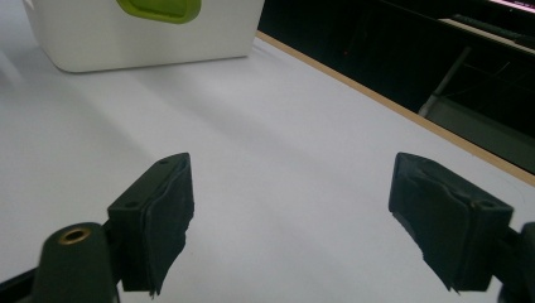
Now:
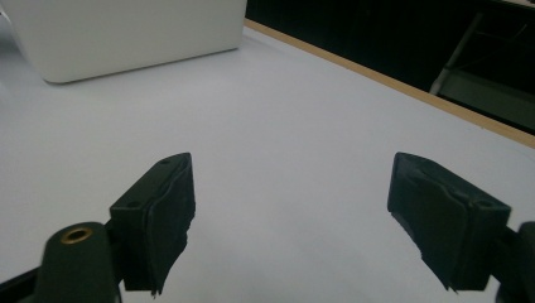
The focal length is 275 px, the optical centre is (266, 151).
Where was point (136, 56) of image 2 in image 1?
[150, 53]
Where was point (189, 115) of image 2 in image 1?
[201, 116]
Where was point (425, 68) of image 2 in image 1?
[415, 93]
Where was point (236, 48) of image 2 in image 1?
[246, 56]
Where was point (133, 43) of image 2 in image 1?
[148, 40]
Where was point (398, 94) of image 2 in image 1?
[396, 115]
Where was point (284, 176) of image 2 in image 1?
[292, 184]
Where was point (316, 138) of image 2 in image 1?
[321, 150]
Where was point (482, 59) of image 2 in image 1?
[467, 90]
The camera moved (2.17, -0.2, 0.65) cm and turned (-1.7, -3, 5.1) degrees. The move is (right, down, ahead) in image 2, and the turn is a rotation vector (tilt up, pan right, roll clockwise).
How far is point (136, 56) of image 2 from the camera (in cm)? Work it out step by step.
Match in image 1: (150, 53)
Lens distortion: small
Without the rotation = (150, 53) rotated by (1.7, 3, -5.1) degrees = (157, 56)
Disparity in x = 157 − 136 = 21 px
Pixels from centre = 157 − 266 = -109 px
Depth = (focal length × move right − pixels from centre × move ahead) ÷ disparity = (275 × 2.17 − (-109) × 0.65) ÷ 21 = (596.75 − (-70.85)) ÷ 21 = 667.6 ÷ 21 = 31.8 cm
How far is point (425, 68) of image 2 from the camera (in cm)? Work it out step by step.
Match in image 1: (415, 93)
Lens distortion: small
Without the rotation = (415, 93) rotated by (1.7, 3, -5.1) degrees = (429, 68)
Disparity in x = 429 − 425 = 4 px, too small to triangulate
Depth by eye ≈ 154.1 cm
